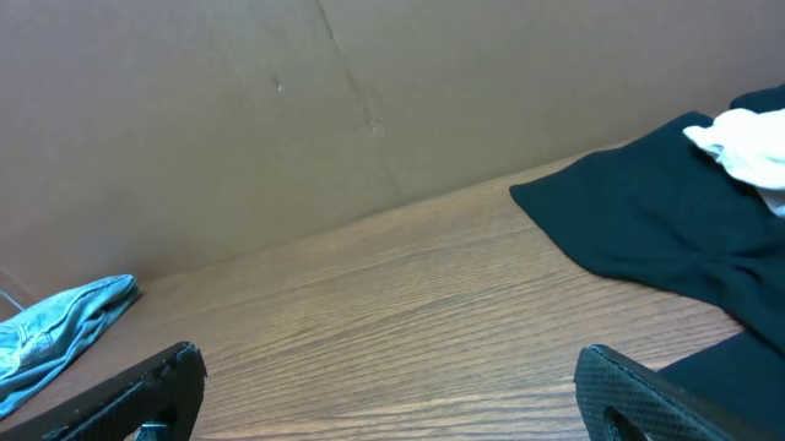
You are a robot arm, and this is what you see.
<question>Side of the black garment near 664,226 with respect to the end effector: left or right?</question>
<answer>right</answer>
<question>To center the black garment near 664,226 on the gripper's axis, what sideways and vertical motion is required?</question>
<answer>255 millimetres right and 88 millimetres down</answer>
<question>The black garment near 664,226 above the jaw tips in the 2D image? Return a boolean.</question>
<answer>True</answer>
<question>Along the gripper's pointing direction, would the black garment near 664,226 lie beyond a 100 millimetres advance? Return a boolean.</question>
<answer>True</answer>
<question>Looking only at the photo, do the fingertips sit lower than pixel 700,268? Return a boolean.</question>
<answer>True</answer>
